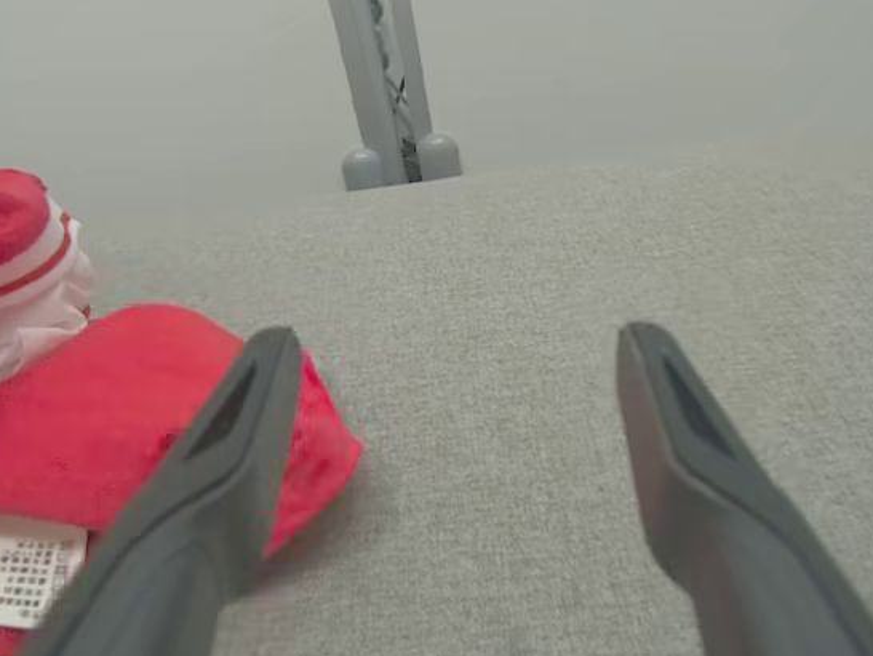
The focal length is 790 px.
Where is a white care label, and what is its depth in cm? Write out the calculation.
Location: (24, 554)
Opposite edges: (7, 626), (25, 519)
Apparent size = √((25 − 7)² + (626 − 519)²) = 109 px
Real size ≈ 2.5 cm
Distance from the camera = focal length × real size ÷ apparent size = 790 × 2.5 ÷ 109 = 18.1 cm
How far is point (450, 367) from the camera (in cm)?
27.7
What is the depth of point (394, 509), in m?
0.227
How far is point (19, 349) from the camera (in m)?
0.212
